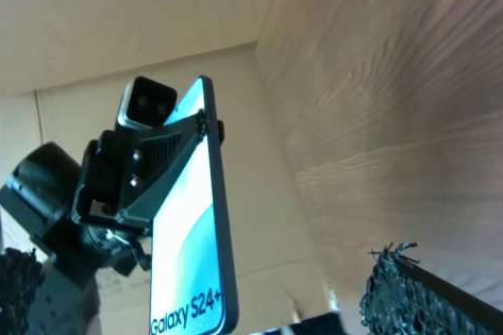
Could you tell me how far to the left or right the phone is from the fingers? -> Left 6 mm.
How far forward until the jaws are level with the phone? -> 47 mm.
